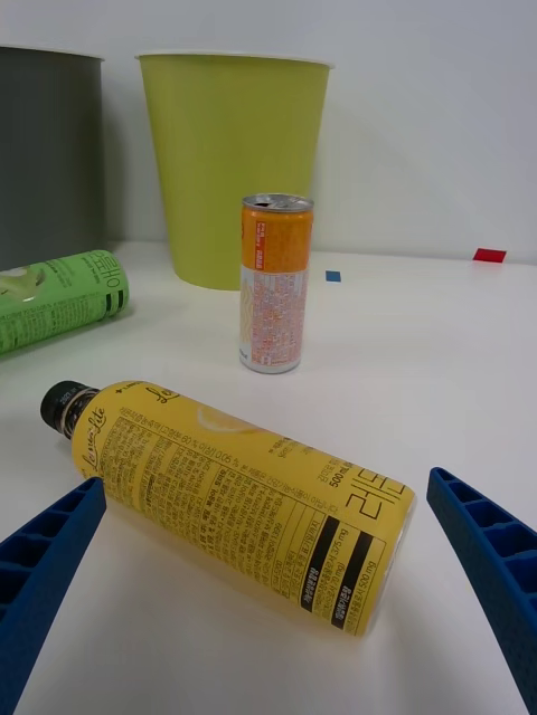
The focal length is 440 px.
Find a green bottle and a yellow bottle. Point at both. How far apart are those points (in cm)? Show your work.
Green bottle: pixel (57, 296), depth ≈ 36.8 cm
Yellow bottle: pixel (239, 504), depth ≈ 17.9 cm
Gap across the image ≈ 20.0 cm
Depth gap = 36.8 − 17.9 = 18.9 cm
Distance = √(gap across the image² + depth gap²) = √(20.0² + 18.9²) = 27.5 cm
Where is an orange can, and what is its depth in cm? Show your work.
Position in the image: (274, 285)
Opposite edges: (273, 373), (277, 195)
Span in pixels = √((277 − 273)² + (373 − 195)²) = 178 px
Real span ≈ 13.8 cm
Depth = focal length × real span ÷ span in pixels = 440 × 13.8 ÷ 178 = 34.1 cm
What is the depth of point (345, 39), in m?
0.522
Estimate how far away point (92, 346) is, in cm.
38.5
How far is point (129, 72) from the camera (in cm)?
54.5
